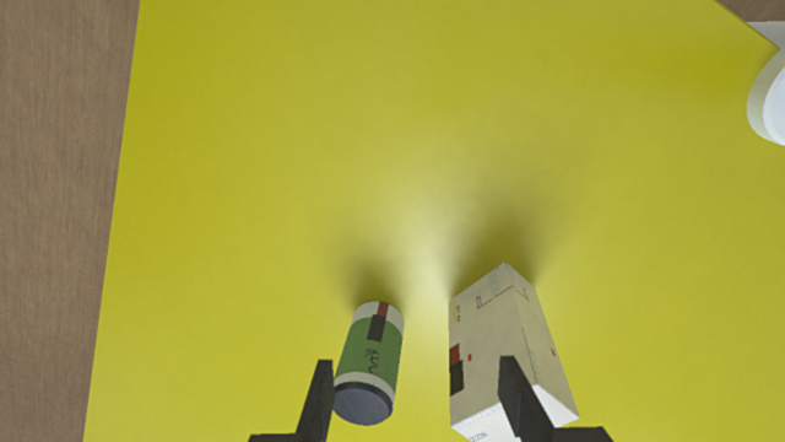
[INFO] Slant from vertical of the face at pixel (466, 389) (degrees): 0
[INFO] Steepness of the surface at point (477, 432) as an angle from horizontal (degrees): 0
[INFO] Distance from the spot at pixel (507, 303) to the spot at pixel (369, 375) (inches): 5.9
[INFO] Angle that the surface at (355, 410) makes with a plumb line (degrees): 90
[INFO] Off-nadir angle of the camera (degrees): 30
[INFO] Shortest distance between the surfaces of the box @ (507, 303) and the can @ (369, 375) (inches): 2.4
